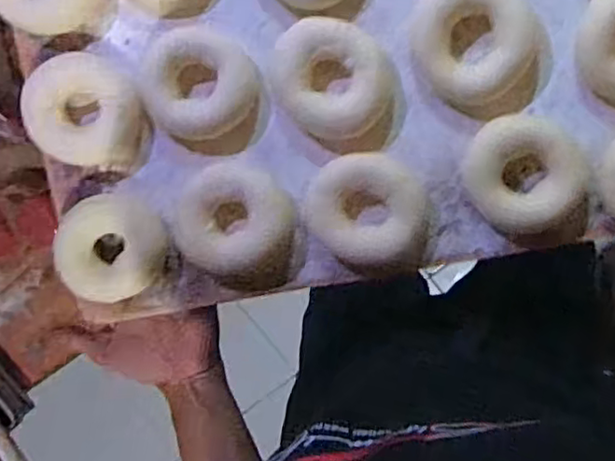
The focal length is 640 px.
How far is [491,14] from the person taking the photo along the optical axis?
0.444m

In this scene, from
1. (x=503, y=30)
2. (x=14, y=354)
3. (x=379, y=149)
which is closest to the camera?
(x=503, y=30)

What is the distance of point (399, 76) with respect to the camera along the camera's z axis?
47.5cm

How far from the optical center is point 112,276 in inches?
20.46

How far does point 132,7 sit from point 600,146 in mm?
365

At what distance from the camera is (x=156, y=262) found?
1.691 ft

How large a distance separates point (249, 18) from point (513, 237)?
0.256 meters

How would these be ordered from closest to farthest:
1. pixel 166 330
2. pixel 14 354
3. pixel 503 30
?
1. pixel 503 30
2. pixel 166 330
3. pixel 14 354

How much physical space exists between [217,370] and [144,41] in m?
0.271

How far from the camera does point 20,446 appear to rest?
88.5cm

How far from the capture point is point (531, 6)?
44.1cm

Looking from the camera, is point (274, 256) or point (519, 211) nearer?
point (519, 211)

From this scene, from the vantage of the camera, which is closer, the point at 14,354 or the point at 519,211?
the point at 519,211

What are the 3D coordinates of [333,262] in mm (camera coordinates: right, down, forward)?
(21, 25, 502)

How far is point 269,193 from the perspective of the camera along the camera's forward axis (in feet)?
1.627

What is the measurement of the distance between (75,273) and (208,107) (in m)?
0.166

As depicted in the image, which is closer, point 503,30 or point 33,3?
point 503,30

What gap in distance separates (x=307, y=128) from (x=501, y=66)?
0.485 feet

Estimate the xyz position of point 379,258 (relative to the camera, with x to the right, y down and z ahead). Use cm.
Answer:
(5.6, 2.1, 49.5)

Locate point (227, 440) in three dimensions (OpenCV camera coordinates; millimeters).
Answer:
(-65, 172, 540)

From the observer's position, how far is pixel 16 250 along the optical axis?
869 millimetres

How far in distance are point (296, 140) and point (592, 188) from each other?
222 mm

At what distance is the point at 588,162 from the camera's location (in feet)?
1.473
